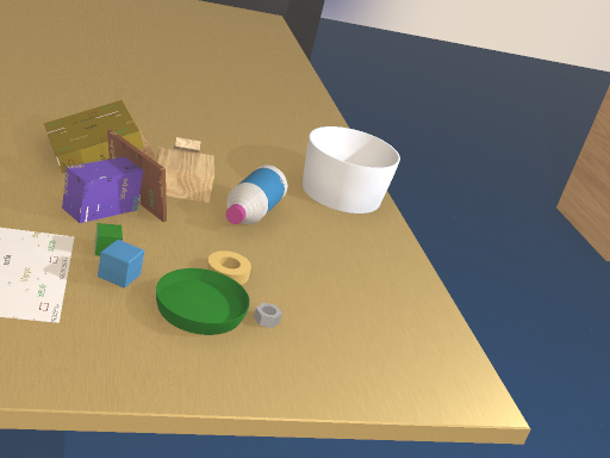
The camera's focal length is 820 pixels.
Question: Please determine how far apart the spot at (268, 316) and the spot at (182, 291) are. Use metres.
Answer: Roughly 0.126 meters.

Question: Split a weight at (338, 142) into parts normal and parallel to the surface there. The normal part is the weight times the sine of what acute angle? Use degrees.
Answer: Roughly 5°.

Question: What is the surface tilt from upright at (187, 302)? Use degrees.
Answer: Roughly 90°.

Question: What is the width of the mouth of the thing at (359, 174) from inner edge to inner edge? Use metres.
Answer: Roughly 0.167 meters.

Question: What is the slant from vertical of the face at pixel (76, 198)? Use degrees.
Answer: Roughly 1°.

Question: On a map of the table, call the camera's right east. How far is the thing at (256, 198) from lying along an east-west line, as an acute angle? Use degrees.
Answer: Roughly 70°.

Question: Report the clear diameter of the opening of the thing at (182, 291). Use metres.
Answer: Roughly 0.126 meters.

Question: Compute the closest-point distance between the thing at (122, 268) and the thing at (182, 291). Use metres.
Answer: Roughly 0.039 meters.

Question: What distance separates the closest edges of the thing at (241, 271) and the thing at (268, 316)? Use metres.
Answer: Roughly 0.067 meters.

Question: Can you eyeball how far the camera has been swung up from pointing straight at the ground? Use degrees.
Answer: Roughly 62°.

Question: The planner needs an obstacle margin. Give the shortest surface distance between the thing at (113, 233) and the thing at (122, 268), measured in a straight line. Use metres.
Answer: Roughly 0.018 meters.

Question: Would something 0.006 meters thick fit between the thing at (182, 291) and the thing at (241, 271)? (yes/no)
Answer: Yes.

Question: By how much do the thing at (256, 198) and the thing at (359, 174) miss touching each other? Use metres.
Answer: Roughly 0.076 meters.

